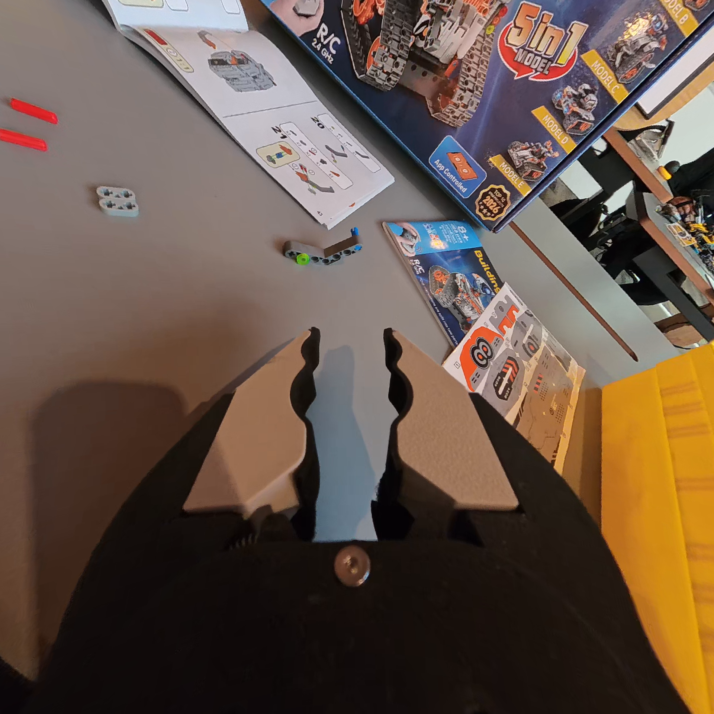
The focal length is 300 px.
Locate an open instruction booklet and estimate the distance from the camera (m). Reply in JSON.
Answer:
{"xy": [270, 116], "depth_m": 0.237}

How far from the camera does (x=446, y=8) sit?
0.781ft

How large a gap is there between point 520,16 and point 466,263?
183 millimetres

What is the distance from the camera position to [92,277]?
0.445ft

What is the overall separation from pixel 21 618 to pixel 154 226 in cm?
16.4

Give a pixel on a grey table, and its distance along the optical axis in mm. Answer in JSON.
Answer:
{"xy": [173, 289], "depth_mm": 151}

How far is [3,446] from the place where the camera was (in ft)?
0.336

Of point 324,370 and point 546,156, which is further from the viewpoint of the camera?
point 546,156

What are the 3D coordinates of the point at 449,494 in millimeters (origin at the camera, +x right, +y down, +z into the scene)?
(20, 30, 65)

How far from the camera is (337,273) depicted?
21.0 centimetres

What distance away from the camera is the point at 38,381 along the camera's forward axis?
0.113 m

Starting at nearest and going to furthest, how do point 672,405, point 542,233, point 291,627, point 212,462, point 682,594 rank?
point 291,627
point 212,462
point 682,594
point 672,405
point 542,233

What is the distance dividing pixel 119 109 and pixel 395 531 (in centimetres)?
28.5

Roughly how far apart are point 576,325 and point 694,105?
440.0 cm

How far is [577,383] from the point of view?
0.311 m

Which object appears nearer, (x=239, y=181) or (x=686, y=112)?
(x=239, y=181)

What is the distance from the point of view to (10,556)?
0.094 m

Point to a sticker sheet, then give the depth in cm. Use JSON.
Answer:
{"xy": [521, 367], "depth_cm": 26.9}

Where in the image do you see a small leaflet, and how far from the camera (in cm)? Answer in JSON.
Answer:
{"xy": [444, 270], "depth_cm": 27.0}

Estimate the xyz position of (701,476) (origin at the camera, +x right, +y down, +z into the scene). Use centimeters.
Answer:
(23.5, 8.1, 20.4)

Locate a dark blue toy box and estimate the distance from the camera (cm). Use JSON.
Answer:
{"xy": [483, 96], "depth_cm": 25.6}

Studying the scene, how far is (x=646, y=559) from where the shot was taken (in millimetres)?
198
